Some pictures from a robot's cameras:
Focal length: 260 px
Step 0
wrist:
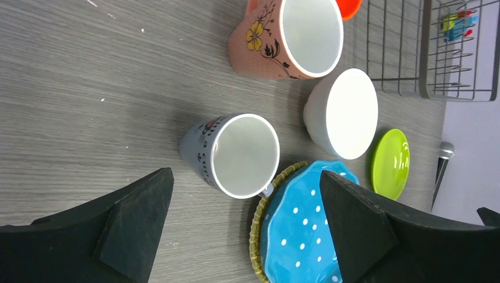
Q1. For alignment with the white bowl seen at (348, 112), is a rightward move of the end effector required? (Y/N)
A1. Y

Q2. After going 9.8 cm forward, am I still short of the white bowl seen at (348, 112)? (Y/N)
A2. Y

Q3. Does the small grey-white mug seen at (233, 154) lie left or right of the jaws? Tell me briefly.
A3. To grasp the small grey-white mug seen at (233, 154), the jaws have to slide left.

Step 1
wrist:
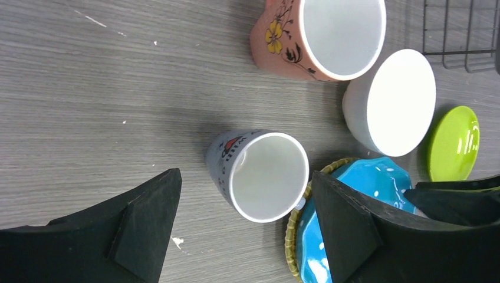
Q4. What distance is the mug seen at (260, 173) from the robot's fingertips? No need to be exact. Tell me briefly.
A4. The mug seen at (260, 173) lies roughly 9 cm from the fingertips.

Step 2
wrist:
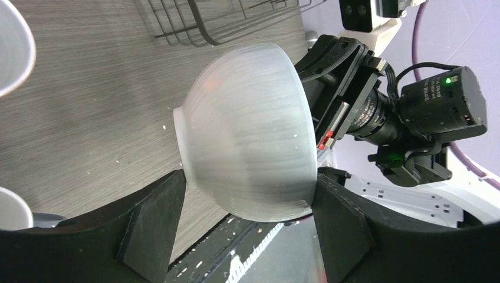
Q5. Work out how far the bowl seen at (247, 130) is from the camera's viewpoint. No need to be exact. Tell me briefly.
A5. The distance between the lens and the bowl seen at (247, 130) is 12 cm.

